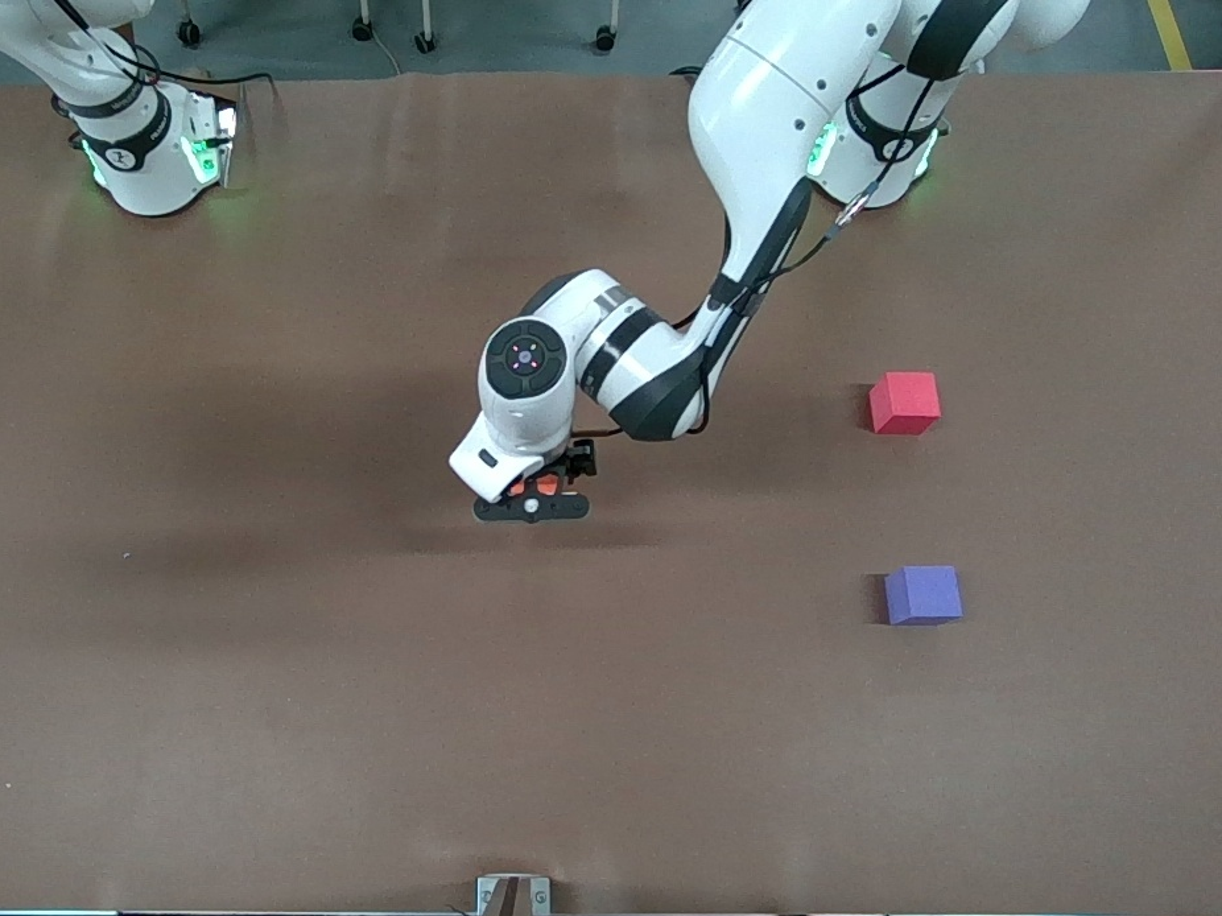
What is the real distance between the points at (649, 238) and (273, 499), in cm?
64.9
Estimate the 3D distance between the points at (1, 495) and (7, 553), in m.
0.082
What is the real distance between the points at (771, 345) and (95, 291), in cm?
96.0
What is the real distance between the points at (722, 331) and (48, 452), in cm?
90.8
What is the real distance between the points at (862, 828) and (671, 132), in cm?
99.8
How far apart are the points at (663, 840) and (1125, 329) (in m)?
0.945
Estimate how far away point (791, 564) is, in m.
1.089
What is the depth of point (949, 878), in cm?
96.3
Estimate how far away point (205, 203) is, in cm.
129.5
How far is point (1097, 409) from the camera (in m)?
1.161
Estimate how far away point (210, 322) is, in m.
1.230
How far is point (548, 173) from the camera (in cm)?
129.9
